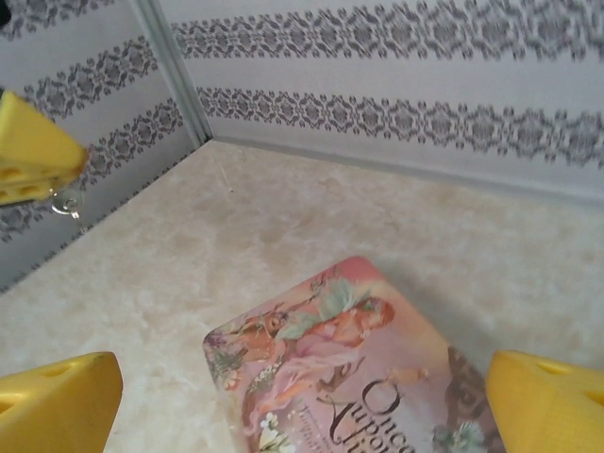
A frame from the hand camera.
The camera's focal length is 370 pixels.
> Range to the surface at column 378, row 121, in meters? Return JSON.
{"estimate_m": 0.618}
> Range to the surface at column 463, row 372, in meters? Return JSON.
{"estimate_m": 0.271}
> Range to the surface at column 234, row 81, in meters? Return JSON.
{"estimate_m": 0.754}
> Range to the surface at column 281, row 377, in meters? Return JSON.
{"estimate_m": 0.301}
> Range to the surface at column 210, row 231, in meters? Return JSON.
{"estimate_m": 0.603}
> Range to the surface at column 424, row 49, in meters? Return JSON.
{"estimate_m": 0.505}
